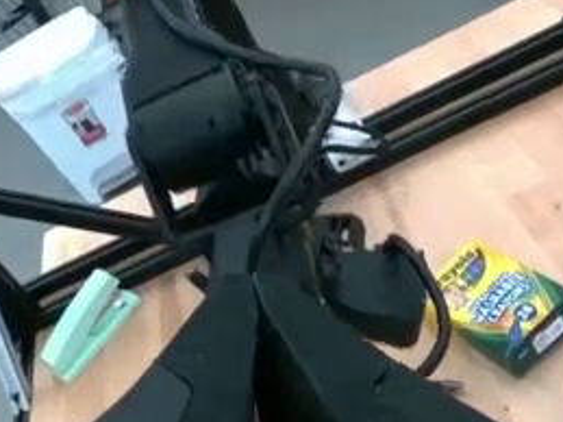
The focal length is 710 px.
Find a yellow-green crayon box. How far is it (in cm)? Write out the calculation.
Position in the image: (503, 307)
Edge pixels: (446, 263), (555, 343)
Span in pixels = sqrt((555 - 446)**2 + (343 - 263)**2) = 135 px
True span ~ 10.1 cm
Distance = focal length * true span / span in pixels = 710 * 10.1 / 135 = 53.1 cm
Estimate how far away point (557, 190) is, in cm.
61.6
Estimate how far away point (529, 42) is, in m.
0.749
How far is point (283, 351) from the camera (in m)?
0.083
